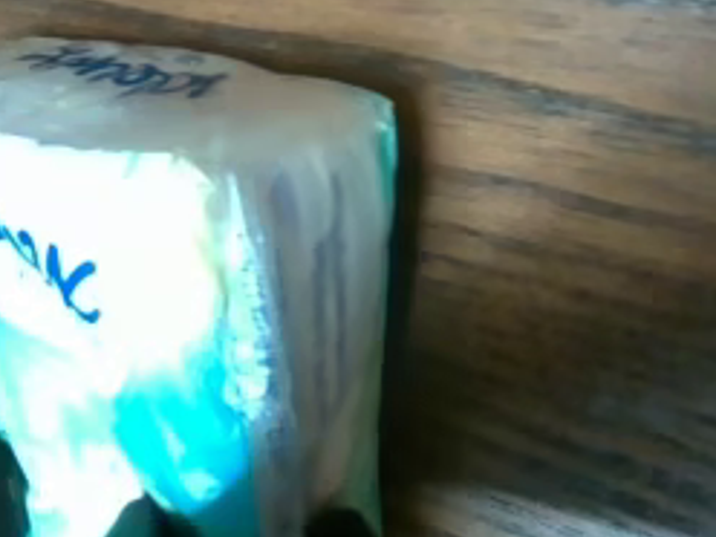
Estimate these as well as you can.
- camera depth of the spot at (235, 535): 0.077 m.
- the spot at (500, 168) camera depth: 0.079 m.
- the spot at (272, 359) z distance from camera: 0.070 m.
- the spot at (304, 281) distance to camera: 0.072 m.
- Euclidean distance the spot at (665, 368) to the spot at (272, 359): 0.034 m.
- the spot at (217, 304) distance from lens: 0.068 m.
